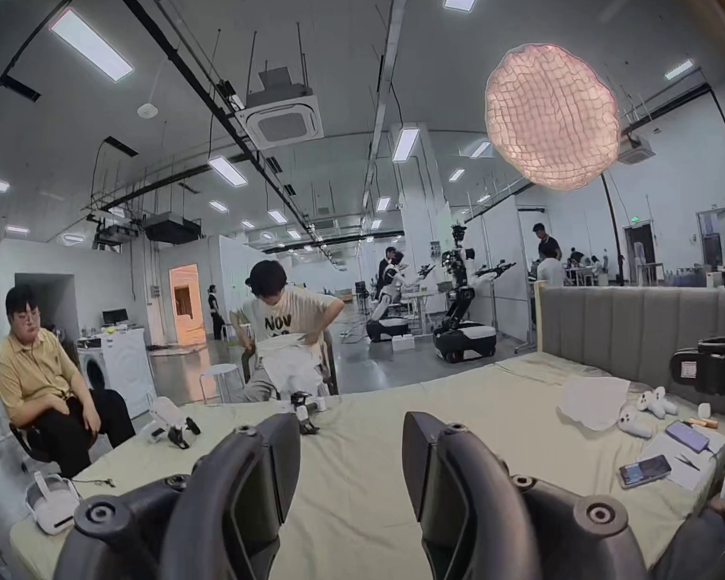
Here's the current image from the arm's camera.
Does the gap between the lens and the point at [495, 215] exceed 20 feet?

No

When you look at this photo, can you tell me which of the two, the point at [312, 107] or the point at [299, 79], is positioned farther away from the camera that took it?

The point at [299, 79]

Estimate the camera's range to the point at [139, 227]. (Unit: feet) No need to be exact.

Approx. 17 feet

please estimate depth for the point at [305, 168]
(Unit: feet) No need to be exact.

Approx. 24 feet

